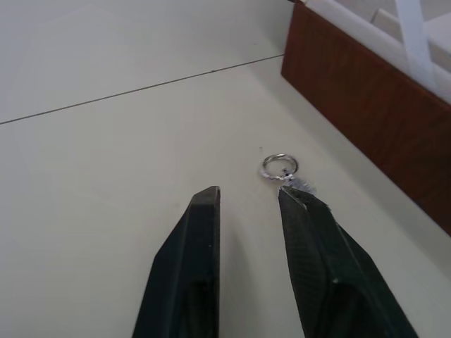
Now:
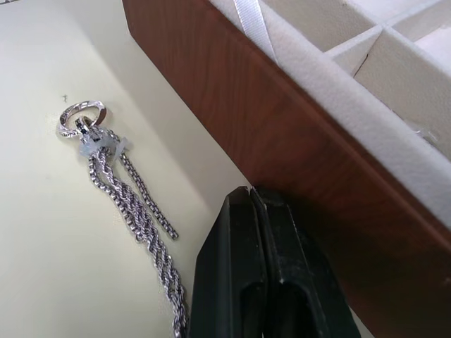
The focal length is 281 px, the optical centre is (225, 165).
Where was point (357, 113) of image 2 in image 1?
out of view
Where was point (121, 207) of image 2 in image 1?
hidden
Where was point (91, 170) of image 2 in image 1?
hidden
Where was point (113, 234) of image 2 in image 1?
hidden
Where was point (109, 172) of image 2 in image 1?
hidden
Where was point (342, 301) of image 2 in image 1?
on the gripper
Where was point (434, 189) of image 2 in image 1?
out of view
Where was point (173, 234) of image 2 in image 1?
hidden
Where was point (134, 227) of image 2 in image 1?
hidden
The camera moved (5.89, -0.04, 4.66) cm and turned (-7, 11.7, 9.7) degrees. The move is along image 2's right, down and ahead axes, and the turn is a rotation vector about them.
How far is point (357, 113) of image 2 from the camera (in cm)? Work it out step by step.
Match in image 1: out of view, so can't triangulate
Estimated depth ~ 5.7 cm
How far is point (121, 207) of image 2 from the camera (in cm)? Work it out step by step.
Match in image 1: hidden, so can't triangulate
Estimated depth ~ 9.7 cm
